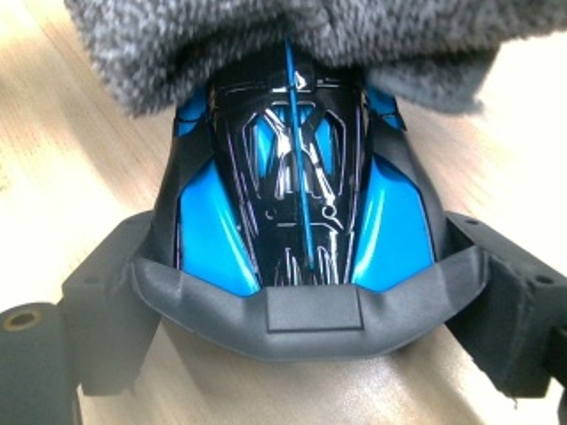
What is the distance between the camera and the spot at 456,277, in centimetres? Its depth is about 6.8 cm.
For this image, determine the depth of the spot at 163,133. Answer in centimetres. The depth is 13.1 cm.
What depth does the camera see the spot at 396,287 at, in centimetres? 6.5 cm.
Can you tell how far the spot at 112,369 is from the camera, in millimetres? It's about 65 mm away.
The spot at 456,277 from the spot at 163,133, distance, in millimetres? Straight line: 103 mm.
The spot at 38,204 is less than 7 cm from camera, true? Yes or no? No.
